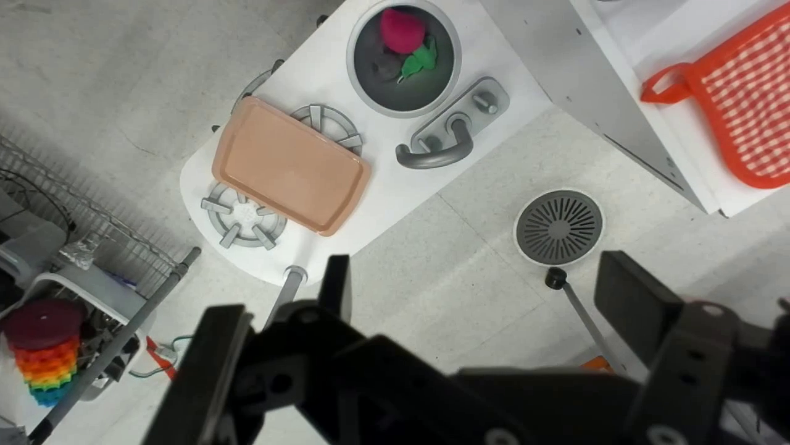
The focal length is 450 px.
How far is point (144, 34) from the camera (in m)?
1.079
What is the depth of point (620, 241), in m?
1.201
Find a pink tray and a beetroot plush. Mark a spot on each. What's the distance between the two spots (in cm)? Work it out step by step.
Pink tray: pixel (290, 164), depth ≈ 68.8 cm
Beetroot plush: pixel (403, 30), depth ≈ 62.1 cm
Offset in the image plane ≈ 24.4 cm
Depth offset = 68.8 − 62.1 = 6.7 cm
Total distance = √(offset in the image plane² + depth offset²) = √(24.4² + 6.7²) = 25.3 cm
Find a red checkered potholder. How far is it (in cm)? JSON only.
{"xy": [753, 104], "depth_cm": 27.5}
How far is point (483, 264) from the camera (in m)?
1.258
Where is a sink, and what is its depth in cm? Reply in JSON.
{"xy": [404, 114], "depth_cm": 66.8}
